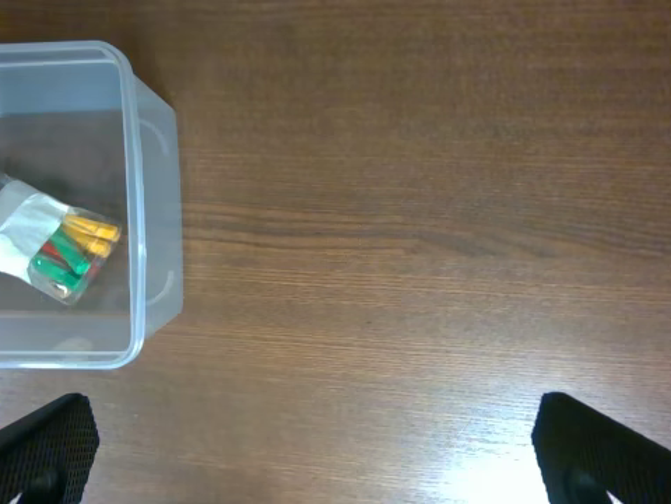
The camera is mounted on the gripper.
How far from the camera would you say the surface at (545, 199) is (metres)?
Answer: 0.338 meters.
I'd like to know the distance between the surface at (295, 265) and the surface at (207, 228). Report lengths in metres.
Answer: 0.074 meters.
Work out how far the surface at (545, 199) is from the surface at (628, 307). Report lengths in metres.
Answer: 0.099 meters.
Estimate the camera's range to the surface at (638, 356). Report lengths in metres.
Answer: 0.343 meters.
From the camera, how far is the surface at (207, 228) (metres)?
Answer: 0.348 meters.
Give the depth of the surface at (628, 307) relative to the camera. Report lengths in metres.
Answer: 0.341 meters.
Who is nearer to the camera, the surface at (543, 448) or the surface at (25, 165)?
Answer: The surface at (543, 448).
